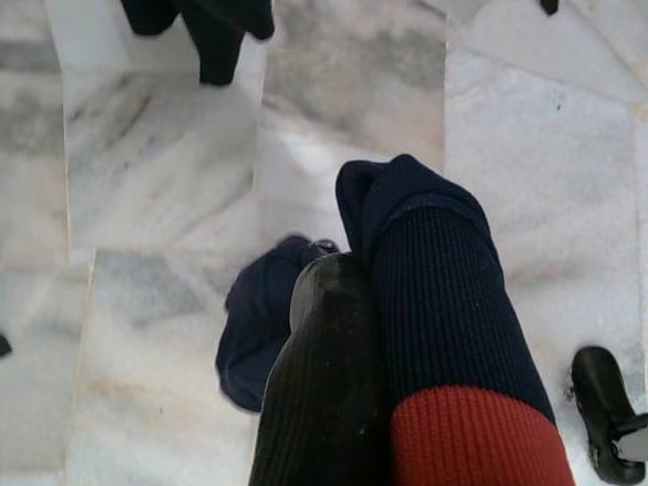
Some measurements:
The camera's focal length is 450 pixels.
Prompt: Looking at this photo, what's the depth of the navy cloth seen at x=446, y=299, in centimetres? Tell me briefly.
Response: Roughly 6.2 centimetres.

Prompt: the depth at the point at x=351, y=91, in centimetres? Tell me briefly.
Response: Depth: 72.8 centimetres.

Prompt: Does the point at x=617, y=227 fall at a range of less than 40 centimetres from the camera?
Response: nope

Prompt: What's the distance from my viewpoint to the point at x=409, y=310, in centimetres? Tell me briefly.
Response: About 6.3 centimetres from the camera.

